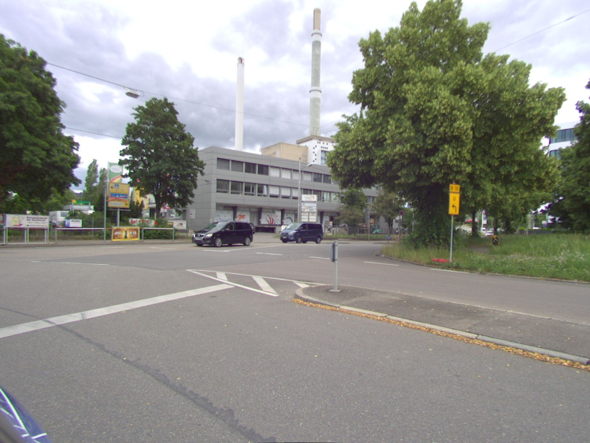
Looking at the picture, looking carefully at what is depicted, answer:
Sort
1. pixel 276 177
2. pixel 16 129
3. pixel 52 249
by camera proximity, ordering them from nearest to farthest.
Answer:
pixel 52 249, pixel 16 129, pixel 276 177

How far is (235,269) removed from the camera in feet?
39.8

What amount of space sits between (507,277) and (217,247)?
50.7 feet

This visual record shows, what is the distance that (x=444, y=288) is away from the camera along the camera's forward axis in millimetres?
9228

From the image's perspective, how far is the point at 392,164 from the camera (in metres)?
19.5

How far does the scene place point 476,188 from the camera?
57.6ft

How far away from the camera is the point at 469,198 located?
1705 cm

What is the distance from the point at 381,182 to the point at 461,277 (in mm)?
11978

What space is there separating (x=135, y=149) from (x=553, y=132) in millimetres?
26982

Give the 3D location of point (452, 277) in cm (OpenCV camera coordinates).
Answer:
(509, 177, 1184)

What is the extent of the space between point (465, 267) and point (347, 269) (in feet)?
16.5

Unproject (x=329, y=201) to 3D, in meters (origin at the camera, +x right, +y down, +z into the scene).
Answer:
(6.61, -3.82, 70.98)

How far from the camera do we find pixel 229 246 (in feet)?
81.1

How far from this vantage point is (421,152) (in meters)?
17.0

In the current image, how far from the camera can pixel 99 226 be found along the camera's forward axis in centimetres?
2704

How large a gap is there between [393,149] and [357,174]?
580 cm

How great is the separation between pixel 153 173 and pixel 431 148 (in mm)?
22760

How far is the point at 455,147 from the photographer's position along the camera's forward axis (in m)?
15.7

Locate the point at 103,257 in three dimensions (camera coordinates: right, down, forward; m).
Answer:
(-7.85, 1.45, 15.17)

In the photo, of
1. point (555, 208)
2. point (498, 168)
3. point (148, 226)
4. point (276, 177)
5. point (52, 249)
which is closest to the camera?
point (498, 168)

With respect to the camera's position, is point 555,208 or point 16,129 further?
point 555,208

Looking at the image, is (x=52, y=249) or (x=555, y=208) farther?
(x=555, y=208)

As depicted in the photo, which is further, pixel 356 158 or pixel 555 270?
pixel 356 158
